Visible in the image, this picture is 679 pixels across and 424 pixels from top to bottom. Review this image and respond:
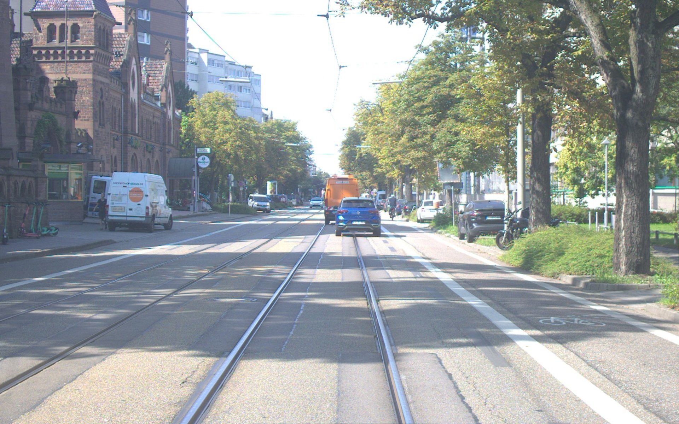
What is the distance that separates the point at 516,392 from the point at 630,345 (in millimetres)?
3781

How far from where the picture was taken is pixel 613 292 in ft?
68.7

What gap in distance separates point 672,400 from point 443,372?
1982mm

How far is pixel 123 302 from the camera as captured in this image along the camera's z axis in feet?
55.0

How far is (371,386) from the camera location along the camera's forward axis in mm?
9650

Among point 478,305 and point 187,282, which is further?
point 187,282

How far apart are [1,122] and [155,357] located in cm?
4284

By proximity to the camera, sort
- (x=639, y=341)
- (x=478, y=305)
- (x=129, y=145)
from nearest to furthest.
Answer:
(x=639, y=341)
(x=478, y=305)
(x=129, y=145)

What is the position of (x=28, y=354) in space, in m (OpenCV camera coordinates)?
(-2.88, 1.36, 11.31)

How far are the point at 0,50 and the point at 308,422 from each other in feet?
153

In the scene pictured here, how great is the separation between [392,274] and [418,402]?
14.5 m

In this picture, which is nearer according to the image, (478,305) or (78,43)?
(478,305)

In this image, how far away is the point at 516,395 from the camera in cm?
929

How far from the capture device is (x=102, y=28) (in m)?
70.8

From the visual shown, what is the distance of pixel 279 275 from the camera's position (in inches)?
902

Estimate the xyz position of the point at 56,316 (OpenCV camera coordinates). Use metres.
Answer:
(-3.44, 1.33, 14.86)

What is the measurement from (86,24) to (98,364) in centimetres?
6604

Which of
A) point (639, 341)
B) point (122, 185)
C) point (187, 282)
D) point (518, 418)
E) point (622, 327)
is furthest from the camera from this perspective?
point (122, 185)

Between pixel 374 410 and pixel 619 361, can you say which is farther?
pixel 619 361

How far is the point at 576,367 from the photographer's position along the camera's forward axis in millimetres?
10970

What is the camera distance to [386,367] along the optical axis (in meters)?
10.8

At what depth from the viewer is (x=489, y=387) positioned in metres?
9.78

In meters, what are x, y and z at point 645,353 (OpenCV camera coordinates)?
(3.02, 1.42, 11.86)
